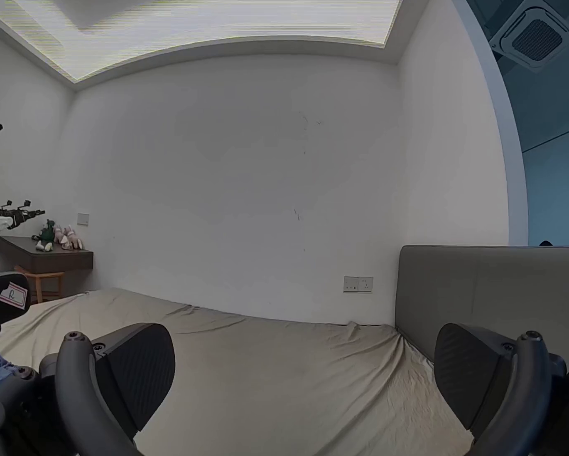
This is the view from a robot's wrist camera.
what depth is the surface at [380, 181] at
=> 1.359 m.
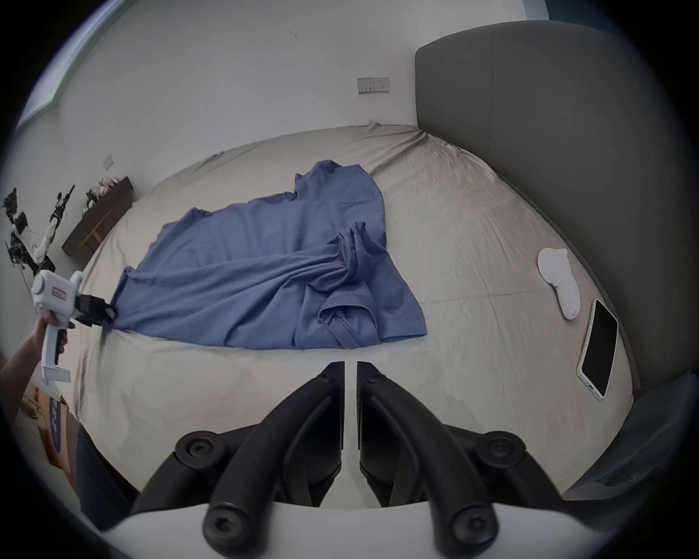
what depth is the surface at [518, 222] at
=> 0.315 m.
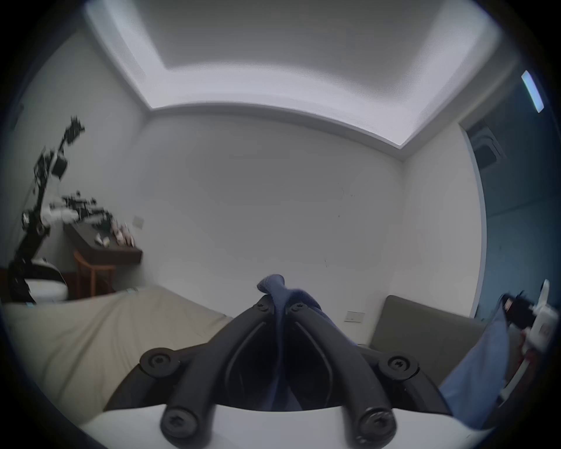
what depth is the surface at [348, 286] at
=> 1.209 m.
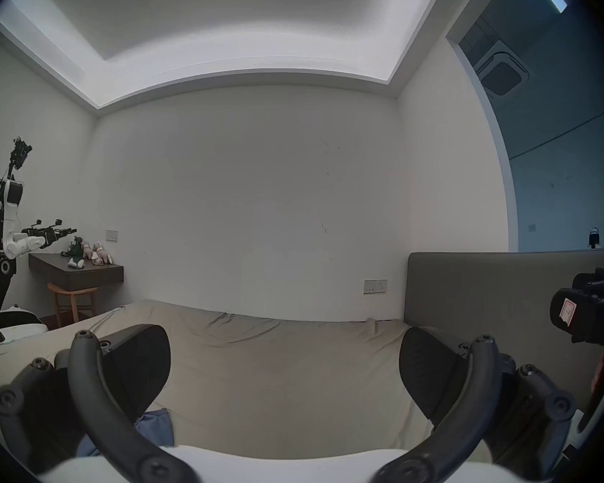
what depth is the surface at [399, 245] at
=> 1.407 m.
